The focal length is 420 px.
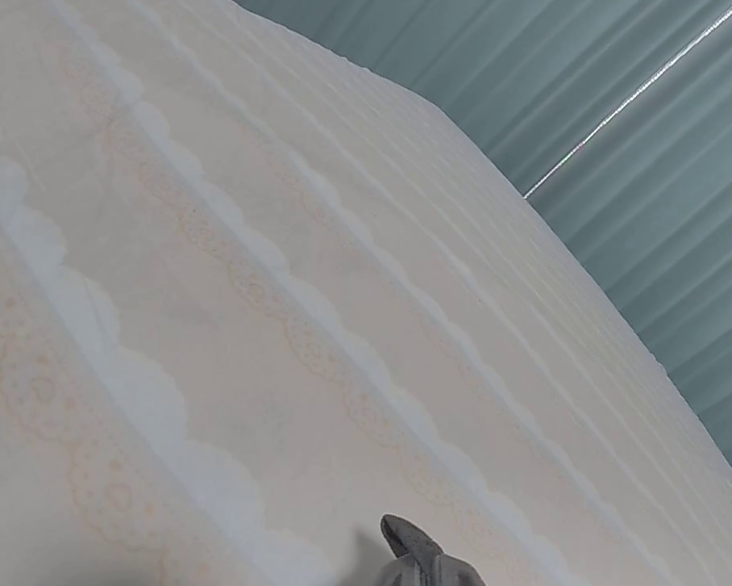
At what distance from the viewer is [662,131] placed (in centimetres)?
107.9

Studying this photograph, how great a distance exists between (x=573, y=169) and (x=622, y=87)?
0.311 m

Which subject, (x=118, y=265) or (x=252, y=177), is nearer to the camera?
(x=118, y=265)

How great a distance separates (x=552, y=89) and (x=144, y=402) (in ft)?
4.838

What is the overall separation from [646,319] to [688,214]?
37.3 centimetres

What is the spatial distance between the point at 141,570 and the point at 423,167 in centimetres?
45.5

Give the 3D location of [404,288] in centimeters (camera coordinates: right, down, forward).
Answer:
(2.0, -0.3, 22.5)

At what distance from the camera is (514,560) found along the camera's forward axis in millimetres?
131

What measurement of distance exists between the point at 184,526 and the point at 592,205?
4.676ft

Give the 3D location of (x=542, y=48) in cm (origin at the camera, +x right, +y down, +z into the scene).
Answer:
(54.4, -81.7, 121.2)

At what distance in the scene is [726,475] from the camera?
674mm

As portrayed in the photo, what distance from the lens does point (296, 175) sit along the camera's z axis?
23.6 cm

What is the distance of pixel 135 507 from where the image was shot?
0.079 meters

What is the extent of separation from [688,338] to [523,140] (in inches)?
34.31

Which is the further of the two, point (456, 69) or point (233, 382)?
point (456, 69)

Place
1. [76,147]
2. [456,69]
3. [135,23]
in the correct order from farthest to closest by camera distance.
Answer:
1. [456,69]
2. [135,23]
3. [76,147]

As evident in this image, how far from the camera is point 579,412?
0.906 feet

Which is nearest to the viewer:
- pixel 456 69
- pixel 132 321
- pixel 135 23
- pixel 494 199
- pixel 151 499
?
pixel 151 499

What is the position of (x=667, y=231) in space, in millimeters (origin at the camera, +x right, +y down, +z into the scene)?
(945, -225, 1127)

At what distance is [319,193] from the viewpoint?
23.9 cm

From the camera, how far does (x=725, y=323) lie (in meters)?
1.073

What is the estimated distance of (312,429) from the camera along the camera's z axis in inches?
4.86

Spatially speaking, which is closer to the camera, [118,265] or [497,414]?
[118,265]
